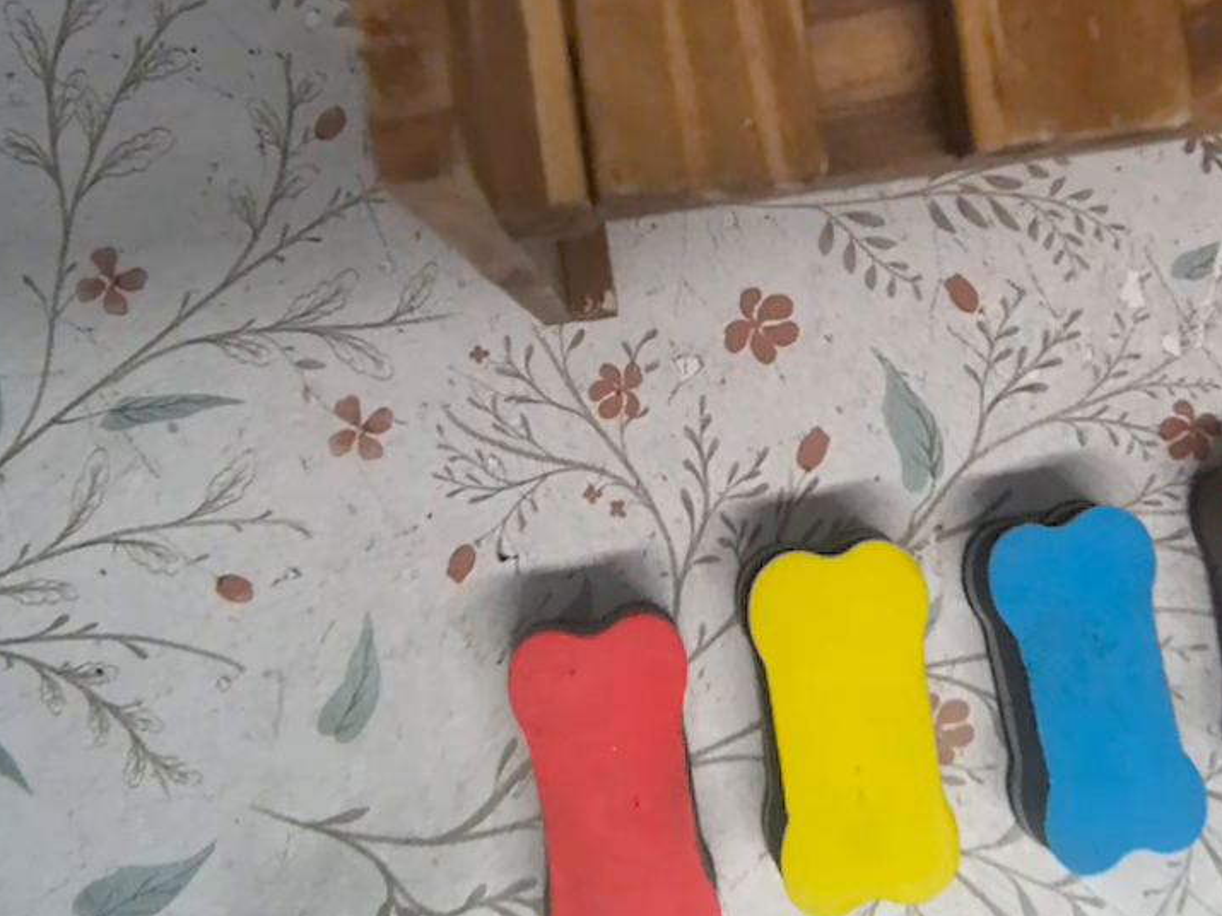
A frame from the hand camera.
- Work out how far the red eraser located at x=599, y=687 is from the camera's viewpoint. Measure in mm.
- 236 mm
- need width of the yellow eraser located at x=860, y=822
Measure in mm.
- 33 mm
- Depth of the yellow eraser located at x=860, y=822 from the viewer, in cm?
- 23.9 cm
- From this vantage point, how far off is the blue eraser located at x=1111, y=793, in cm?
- 24.3 cm
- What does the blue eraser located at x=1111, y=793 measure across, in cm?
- 3.4 cm
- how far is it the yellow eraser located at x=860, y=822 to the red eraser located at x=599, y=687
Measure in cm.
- 6.0 cm
